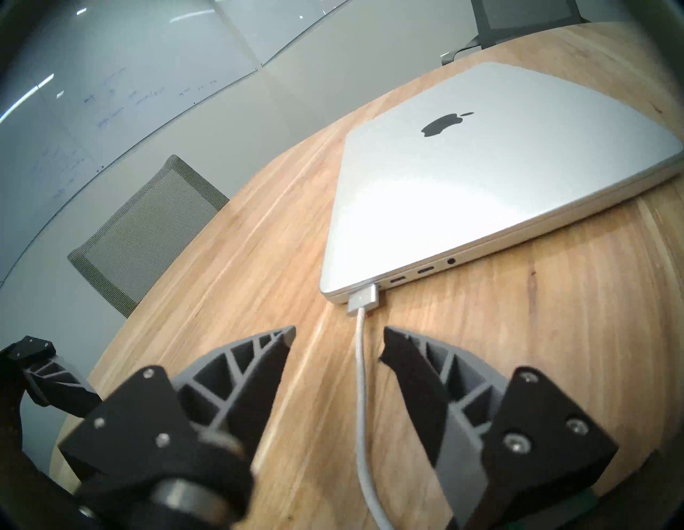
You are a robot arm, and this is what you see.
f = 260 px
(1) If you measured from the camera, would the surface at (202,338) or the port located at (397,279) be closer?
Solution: That would be the port located at (397,279).
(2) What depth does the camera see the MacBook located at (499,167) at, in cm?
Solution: Around 13.8 cm.
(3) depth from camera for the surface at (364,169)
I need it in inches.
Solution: Around 9.5 in.
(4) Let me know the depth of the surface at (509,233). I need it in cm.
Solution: Approximately 11.0 cm.
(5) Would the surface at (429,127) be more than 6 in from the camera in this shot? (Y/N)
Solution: Y
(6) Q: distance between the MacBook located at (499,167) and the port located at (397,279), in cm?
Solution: roughly 8.7 cm
